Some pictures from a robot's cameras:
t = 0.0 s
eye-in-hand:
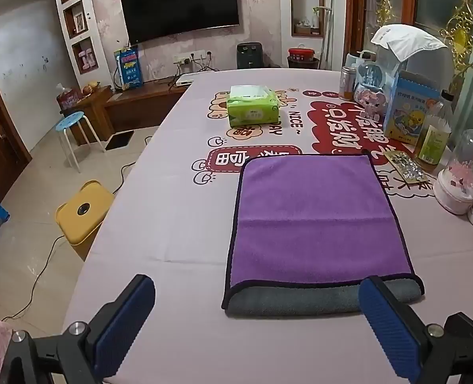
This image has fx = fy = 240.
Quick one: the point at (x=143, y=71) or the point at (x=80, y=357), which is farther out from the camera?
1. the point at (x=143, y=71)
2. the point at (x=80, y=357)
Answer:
1
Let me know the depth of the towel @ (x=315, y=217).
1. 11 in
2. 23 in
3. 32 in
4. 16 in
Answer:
4
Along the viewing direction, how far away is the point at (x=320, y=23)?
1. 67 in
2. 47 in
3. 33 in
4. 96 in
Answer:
1
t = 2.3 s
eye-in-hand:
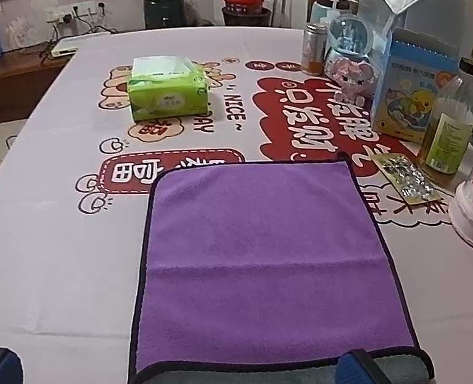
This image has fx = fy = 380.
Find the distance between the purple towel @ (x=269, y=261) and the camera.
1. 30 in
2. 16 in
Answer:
2
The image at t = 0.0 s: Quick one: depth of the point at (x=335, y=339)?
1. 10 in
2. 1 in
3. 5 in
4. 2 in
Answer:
1
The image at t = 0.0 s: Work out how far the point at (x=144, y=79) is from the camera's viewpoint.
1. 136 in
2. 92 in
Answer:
2
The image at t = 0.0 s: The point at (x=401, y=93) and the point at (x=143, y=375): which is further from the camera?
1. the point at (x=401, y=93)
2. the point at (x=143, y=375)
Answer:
1
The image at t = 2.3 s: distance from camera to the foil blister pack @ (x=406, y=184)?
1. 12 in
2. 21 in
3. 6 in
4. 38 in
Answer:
2
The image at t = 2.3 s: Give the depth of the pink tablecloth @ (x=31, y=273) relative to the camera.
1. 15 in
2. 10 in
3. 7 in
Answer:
1
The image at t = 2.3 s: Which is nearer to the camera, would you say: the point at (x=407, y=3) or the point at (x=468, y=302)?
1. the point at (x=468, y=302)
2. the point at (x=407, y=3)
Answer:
1
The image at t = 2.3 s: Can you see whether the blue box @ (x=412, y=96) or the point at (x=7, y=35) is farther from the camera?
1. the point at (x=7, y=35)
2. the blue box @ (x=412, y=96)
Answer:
1
